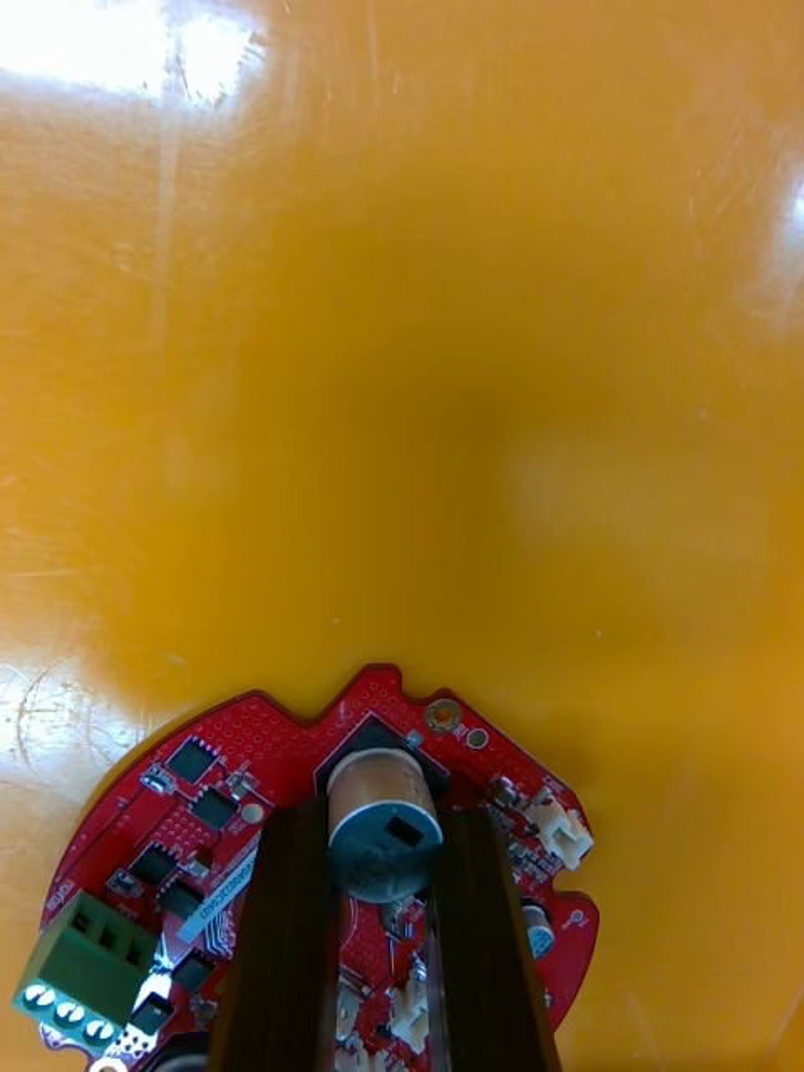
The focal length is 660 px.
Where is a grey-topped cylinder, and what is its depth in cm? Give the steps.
Position in the image: (381, 846)
Edges: (328, 827), (437, 823)
Span in pixels = sqrt((437 - 328)^2 + (827 - 823)^2) = 109 px
Physical span ≈ 1.5 cm
Depth = focal length * physical span / span in pixels = 660 * 1.5 / 109 = 9.1 cm
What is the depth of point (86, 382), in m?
0.081
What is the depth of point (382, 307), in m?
0.083
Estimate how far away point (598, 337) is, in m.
0.088
